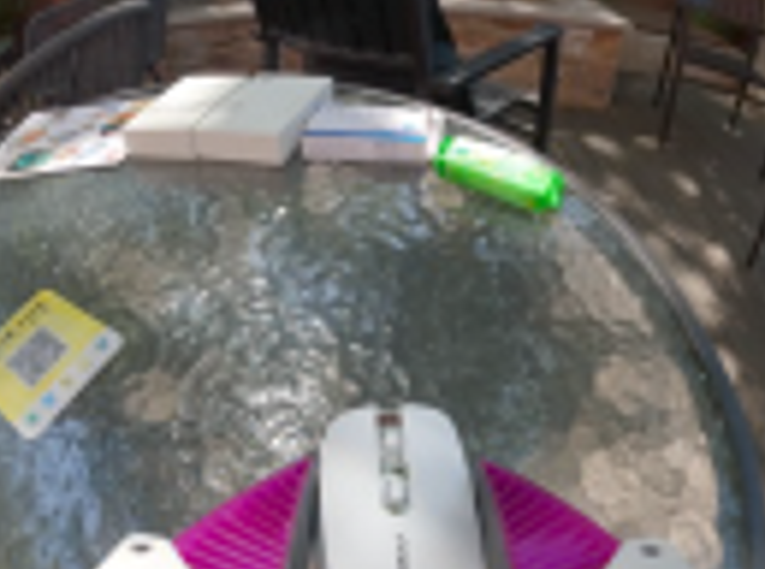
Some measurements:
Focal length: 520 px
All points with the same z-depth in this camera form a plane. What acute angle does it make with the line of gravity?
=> ~43 deg
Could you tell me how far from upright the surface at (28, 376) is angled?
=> ~89 deg
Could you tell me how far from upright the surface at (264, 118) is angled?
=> ~87 deg
